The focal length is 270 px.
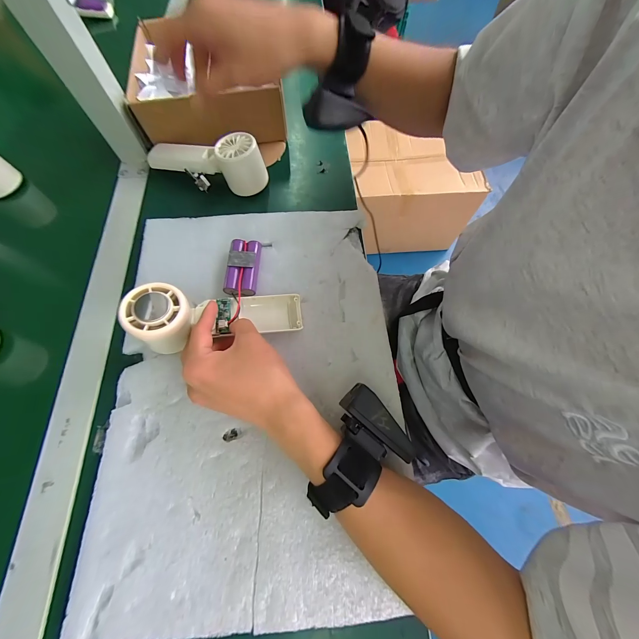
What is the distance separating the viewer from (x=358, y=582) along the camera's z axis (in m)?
0.214

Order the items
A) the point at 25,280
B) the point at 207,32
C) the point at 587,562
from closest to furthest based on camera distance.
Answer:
the point at 587,562 < the point at 207,32 < the point at 25,280

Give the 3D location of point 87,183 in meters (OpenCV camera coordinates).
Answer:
(-0.868, -0.508, 1.005)

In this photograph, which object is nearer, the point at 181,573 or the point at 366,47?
the point at 181,573

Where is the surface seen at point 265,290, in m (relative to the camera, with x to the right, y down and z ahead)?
(-0.063, -0.034, 0.315)

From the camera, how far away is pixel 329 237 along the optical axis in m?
0.344

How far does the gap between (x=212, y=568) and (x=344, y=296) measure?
0.269 metres

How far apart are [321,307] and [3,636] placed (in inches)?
14.53

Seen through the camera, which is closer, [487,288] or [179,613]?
[179,613]

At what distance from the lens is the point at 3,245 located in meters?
0.601

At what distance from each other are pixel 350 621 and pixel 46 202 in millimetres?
654

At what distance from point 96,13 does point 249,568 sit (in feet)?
3.211

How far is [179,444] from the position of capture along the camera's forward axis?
252 millimetres

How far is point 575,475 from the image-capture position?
0.203 metres

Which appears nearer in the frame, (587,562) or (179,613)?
(587,562)

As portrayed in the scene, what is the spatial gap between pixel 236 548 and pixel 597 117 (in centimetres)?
40.2

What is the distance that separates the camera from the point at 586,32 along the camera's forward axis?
0.571ft

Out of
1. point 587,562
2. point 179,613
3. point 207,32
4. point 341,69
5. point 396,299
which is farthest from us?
point 396,299

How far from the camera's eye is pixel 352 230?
350 mm

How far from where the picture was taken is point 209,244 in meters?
0.335

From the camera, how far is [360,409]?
223 millimetres

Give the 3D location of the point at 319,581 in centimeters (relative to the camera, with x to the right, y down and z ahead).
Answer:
(0.0, 20.6, 21.1)

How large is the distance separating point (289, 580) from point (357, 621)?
59mm
